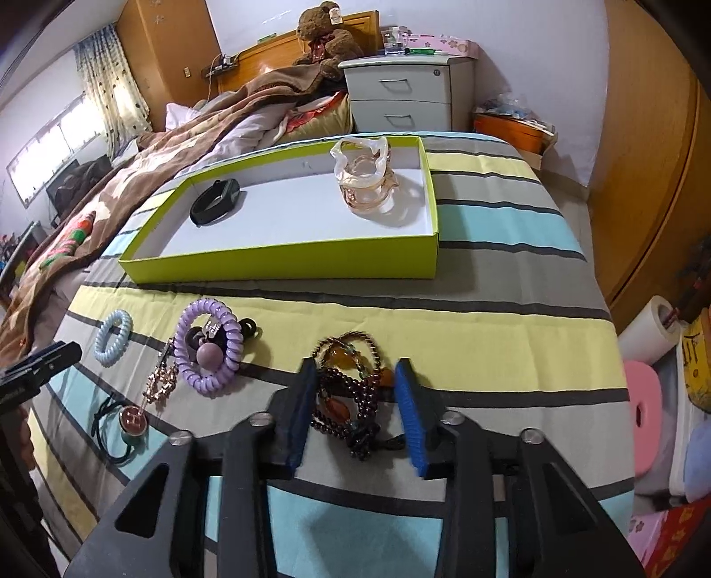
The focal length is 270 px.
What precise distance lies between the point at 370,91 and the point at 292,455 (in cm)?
104.9

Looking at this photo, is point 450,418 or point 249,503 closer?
point 249,503

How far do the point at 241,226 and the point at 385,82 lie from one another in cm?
85.4

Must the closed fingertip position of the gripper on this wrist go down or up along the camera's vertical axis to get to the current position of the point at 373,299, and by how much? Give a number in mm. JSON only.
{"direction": "up", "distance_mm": 36}

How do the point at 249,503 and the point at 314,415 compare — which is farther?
the point at 314,415

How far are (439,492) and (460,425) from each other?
4.6cm

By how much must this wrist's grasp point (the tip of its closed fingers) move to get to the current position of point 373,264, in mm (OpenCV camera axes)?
(10, -55, 23)

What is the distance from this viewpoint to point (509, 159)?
0.776ft

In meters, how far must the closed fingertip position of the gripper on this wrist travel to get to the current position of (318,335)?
0.03

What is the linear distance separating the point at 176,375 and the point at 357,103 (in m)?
1.04

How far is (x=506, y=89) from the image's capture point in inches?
30.85

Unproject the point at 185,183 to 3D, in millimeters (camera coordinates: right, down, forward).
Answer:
(-207, -141, 268)

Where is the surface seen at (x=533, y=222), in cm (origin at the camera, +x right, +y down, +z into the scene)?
(13.9, -5.9, 17.2)

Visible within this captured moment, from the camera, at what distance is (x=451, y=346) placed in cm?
13.0

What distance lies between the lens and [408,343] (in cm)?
13.5

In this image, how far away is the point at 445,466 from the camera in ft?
0.21

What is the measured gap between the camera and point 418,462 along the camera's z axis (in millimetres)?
69

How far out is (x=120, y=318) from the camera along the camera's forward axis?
0.603 ft

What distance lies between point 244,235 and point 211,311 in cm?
9.8

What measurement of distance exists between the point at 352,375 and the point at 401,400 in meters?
0.04

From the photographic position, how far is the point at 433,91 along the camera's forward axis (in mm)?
662

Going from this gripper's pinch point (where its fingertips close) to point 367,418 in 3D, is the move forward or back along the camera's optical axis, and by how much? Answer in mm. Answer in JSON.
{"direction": "back", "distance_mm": 19}

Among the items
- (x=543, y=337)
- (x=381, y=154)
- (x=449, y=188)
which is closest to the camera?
(x=543, y=337)

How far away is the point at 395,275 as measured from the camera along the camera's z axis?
0.16 meters

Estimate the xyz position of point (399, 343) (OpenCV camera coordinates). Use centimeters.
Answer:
(2.3, 2.2, 13.6)

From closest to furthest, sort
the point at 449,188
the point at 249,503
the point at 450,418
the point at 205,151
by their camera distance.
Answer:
the point at 249,503, the point at 450,418, the point at 449,188, the point at 205,151

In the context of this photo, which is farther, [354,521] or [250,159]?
[250,159]
